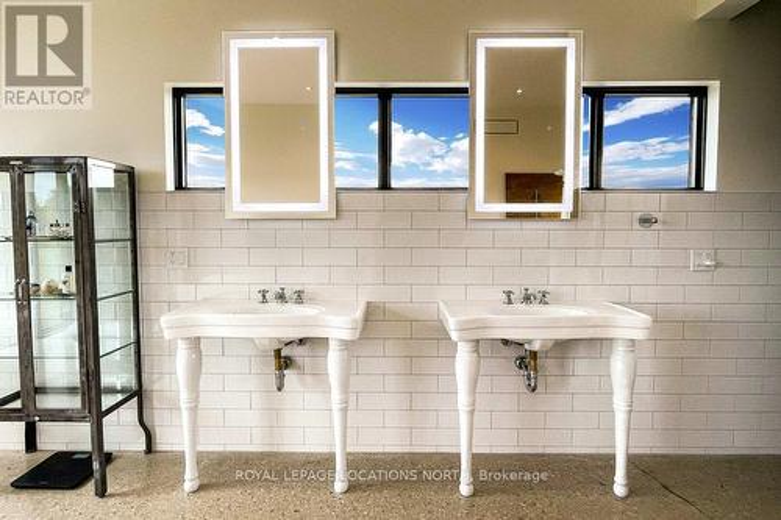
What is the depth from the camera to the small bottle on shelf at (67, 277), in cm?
269.1
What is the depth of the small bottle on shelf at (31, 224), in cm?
262.1
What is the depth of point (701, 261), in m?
2.844
